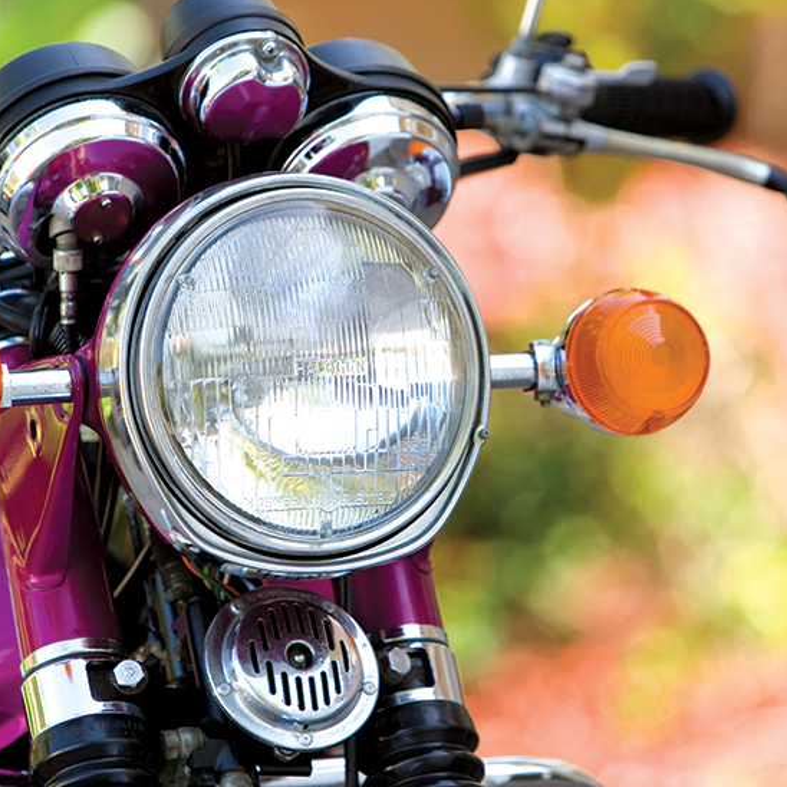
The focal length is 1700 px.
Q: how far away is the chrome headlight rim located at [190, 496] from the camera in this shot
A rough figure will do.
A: 0.72 m.
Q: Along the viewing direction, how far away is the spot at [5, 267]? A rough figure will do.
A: 0.95 m.
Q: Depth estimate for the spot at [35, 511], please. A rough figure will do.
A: 0.79 m.
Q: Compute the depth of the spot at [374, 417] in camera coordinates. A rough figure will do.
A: 0.74 m.
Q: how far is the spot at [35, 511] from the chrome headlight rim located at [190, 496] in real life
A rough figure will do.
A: 0.10 m.
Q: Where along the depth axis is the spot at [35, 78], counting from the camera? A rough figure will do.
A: 0.79 m.
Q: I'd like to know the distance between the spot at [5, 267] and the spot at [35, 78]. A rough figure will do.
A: 0.18 m.
